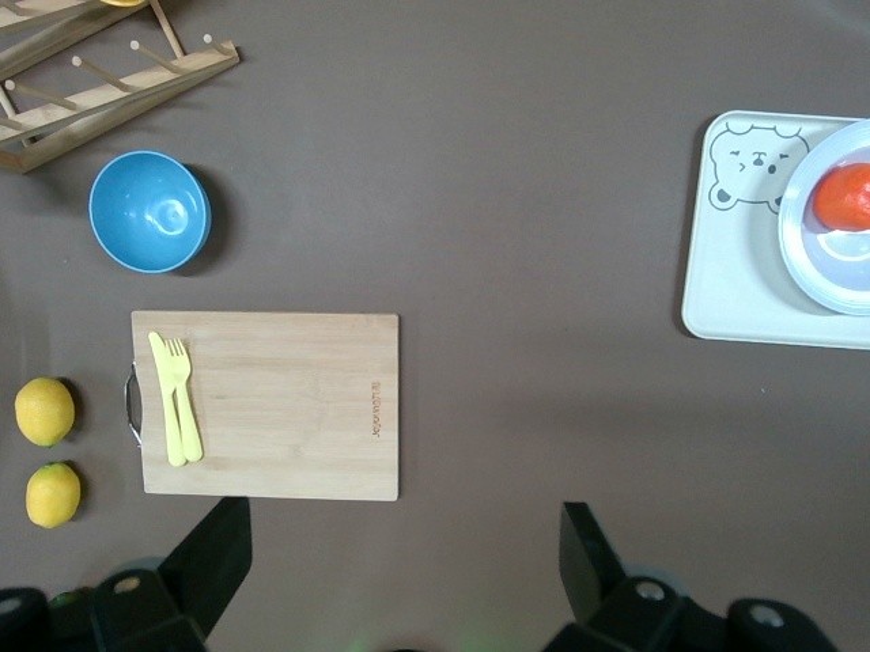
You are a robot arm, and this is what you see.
The breadth of the cutting board is about 323 millimeters.
The depth of the orange fruit at 840,204 is 565 millimeters.
The vector from the cutting board at 294,390 to the orange fruit at 840,204 has a length of 655 millimeters.
